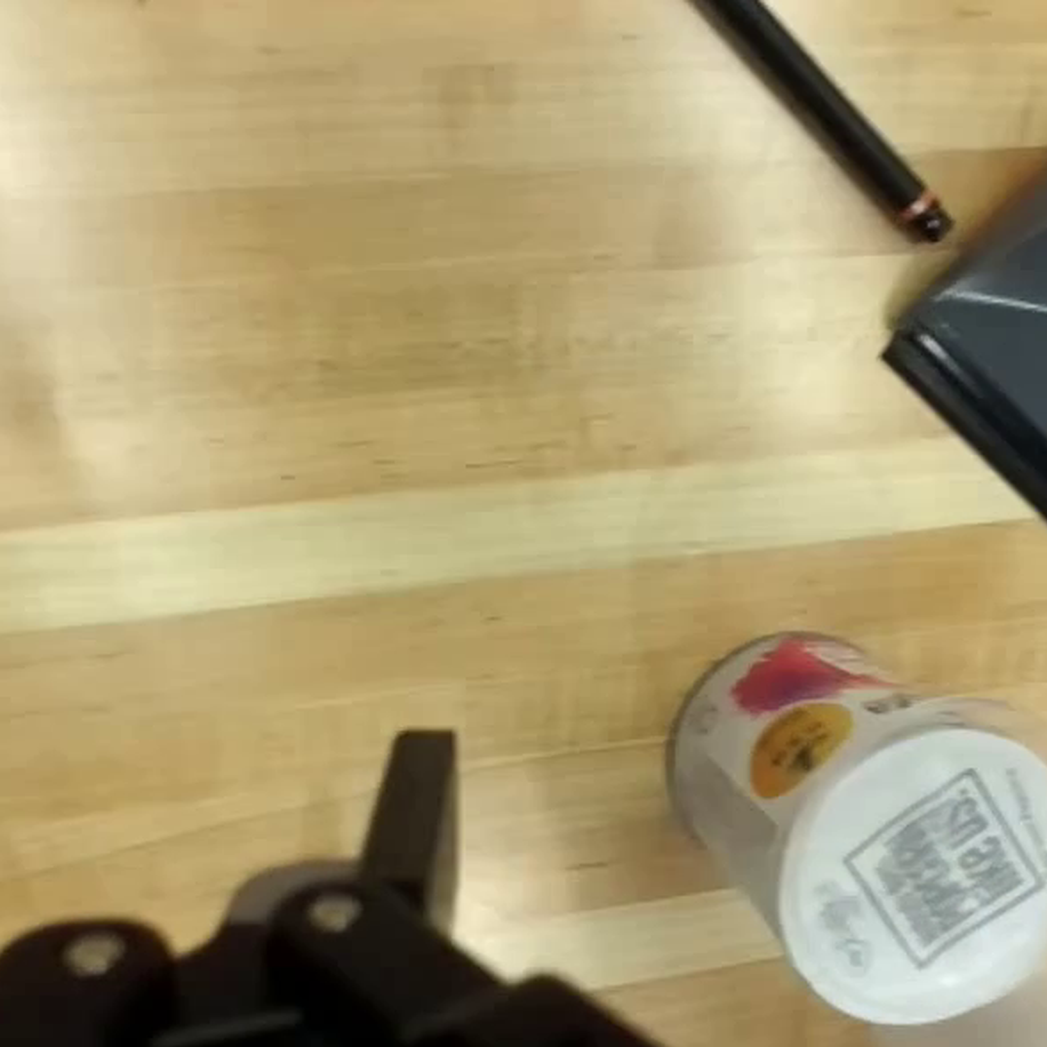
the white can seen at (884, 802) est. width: 7.4 centimetres
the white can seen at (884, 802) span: 11.2 centimetres
